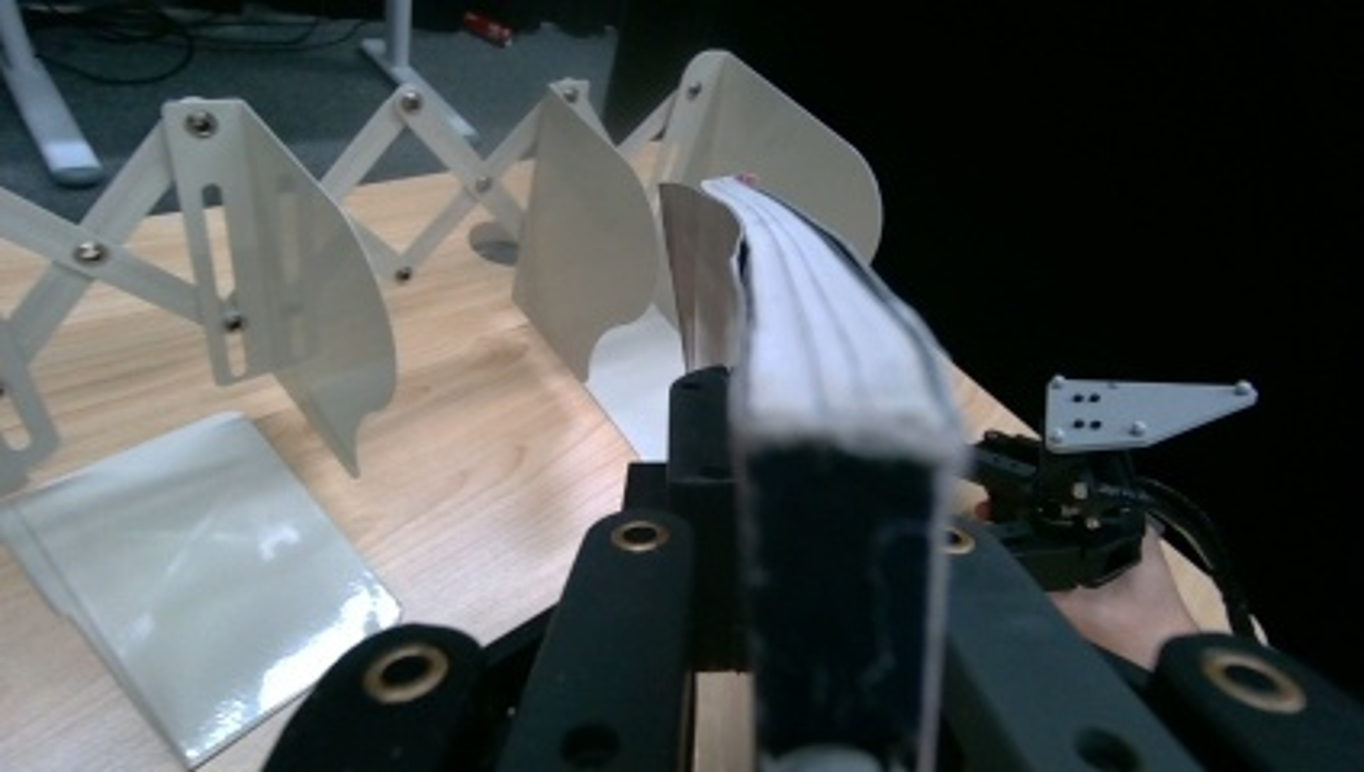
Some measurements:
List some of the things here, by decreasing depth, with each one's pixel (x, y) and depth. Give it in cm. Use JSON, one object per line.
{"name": "white metal expandable bookend", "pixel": [725, 117], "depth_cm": 38.3}
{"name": "white metal expandable bookend", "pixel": [590, 258], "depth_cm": 33.7}
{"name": "white metal expandable bookend", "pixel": [419, 110], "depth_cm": 29.1}
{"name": "white metal expandable bookend", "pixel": [284, 287], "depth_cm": 27.8}

